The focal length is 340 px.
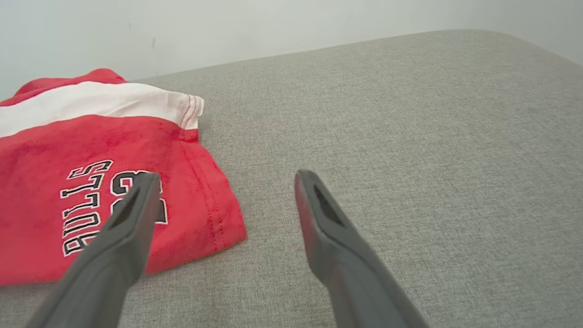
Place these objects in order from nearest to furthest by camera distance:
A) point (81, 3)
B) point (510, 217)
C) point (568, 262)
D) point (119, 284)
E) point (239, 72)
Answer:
point (119, 284) → point (568, 262) → point (510, 217) → point (239, 72) → point (81, 3)

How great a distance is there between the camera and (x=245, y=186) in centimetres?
22.3

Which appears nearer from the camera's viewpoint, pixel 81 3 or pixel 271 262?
pixel 271 262

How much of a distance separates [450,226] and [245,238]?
112mm

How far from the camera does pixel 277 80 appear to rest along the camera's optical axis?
0.35 meters

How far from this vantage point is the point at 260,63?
1.336ft

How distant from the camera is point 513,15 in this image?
64.0 centimetres

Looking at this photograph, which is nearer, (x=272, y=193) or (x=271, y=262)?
(x=271, y=262)

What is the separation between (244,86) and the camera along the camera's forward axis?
34.6 cm

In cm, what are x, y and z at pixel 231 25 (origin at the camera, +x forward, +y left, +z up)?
(57.6, 10.3, 23.9)

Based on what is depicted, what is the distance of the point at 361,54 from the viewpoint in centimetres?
40.4

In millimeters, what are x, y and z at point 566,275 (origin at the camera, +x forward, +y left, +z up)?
(171, -128, -52)

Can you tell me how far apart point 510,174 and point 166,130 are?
0.725ft

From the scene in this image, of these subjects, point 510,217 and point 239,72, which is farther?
point 239,72

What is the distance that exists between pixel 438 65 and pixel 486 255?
0.774 feet

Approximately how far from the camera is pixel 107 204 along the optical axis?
175 mm

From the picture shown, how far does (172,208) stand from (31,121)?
0.404 ft

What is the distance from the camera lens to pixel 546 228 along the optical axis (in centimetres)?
19.2

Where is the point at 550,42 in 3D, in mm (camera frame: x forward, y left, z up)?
(675, -470, 222)

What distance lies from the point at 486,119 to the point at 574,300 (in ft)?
0.48

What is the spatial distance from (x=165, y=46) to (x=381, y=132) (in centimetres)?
46.5

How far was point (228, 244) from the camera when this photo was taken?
186 millimetres

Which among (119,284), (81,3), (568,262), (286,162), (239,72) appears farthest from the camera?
(81,3)
